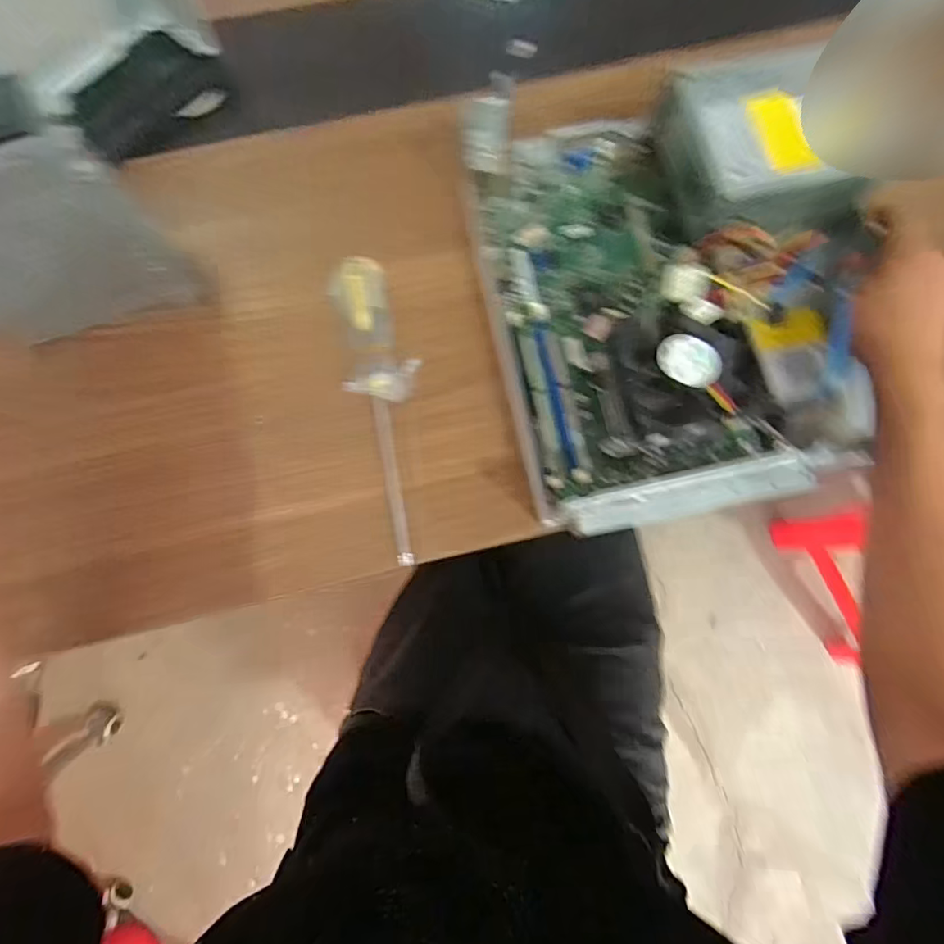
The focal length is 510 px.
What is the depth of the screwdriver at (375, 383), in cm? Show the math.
Opposite edges: (361, 256), (410, 567)
Actual size parallel to the image plane ≈ 25.7 cm
Apparent size = √((410 - 361)² + (567 - 256)²) = 315 px
Depth = focal length × actual size / apparent size = 510 × 25.7 / 315 = 41.6 cm
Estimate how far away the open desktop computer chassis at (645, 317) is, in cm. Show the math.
Opposite edges: (670, 75), (667, 521)
Actual size parallel to the image plane ≈ 34.8 cm
Apparent size = √((670 - 667)² + (521 - 75)²) = 446 px
Depth = focal length × actual size / apparent size = 510 × 34.8 / 446 = 39.8 cm
